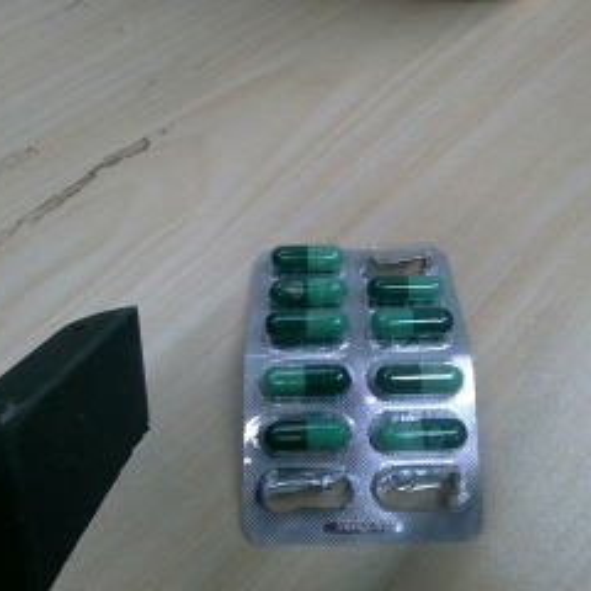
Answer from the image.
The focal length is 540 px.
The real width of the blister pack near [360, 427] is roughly 5.9 cm.
